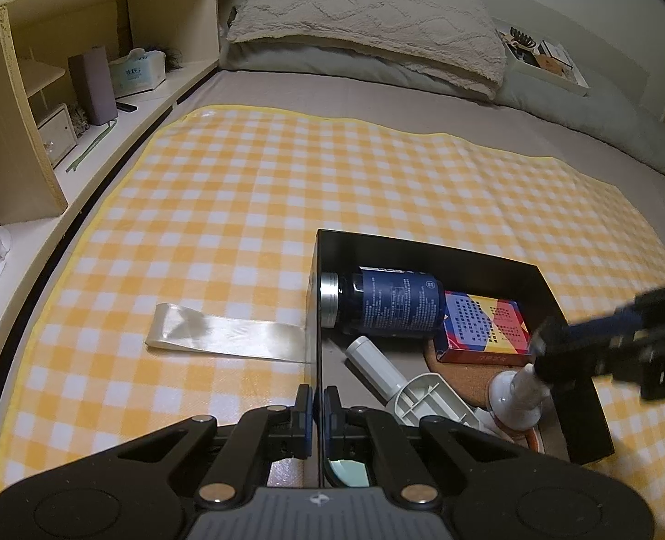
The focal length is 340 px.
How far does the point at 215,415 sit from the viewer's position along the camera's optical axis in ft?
0.646

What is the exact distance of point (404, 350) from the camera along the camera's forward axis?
257 millimetres

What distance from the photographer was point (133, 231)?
0.301 metres

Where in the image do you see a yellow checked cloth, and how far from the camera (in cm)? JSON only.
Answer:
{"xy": [272, 185], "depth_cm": 39.3}

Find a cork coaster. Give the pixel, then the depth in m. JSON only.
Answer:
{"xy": [465, 384], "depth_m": 0.235}

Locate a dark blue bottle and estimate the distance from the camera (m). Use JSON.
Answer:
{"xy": [392, 307], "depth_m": 0.229}

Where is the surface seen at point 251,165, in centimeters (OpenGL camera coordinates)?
(-10.2, 13.7, -41.8)

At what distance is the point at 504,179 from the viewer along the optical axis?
0.517 metres

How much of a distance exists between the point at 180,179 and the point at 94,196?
0.113m

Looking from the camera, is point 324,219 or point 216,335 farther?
point 324,219

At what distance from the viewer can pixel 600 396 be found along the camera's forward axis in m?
0.247

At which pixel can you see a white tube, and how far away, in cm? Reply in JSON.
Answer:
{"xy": [374, 364], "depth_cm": 22.3}

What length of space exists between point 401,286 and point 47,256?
33.8 cm

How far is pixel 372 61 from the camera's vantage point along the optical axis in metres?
0.762

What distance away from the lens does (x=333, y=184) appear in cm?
41.7

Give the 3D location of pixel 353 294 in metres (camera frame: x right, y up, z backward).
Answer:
(0.014, -0.017, -0.229)

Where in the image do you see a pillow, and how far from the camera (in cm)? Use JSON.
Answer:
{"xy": [365, 28], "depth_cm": 68.6}

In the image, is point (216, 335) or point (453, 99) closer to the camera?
point (216, 335)

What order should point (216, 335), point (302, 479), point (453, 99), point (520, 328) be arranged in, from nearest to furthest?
point (302, 479) < point (216, 335) < point (520, 328) < point (453, 99)

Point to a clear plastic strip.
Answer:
(226, 331)

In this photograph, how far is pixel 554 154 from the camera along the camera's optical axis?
65.0 centimetres

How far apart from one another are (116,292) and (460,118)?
75.3 cm

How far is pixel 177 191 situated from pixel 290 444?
0.345 meters
